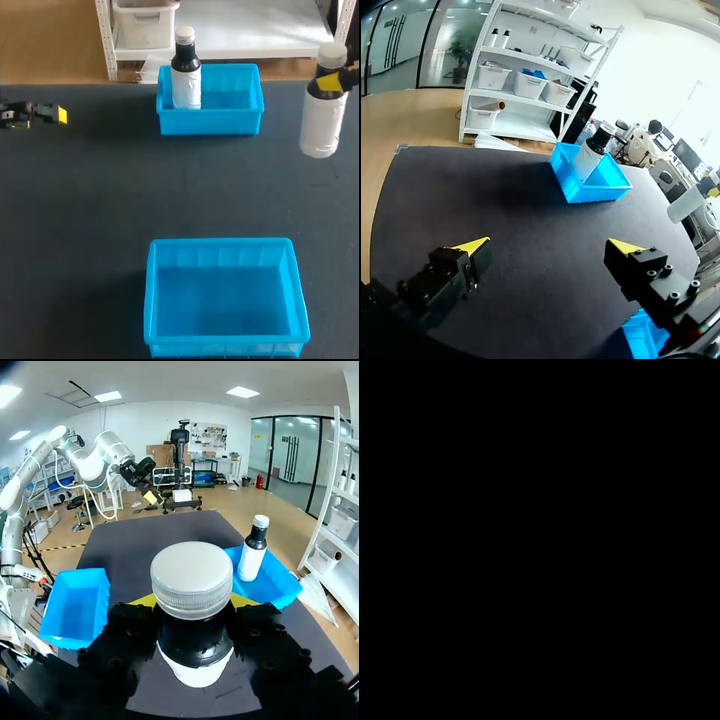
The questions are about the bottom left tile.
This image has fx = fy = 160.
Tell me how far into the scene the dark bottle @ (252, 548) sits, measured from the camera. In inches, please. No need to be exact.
15in
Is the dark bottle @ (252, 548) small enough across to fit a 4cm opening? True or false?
False
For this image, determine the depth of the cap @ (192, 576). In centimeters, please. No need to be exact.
8cm
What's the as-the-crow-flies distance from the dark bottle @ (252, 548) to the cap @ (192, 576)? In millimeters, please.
344mm
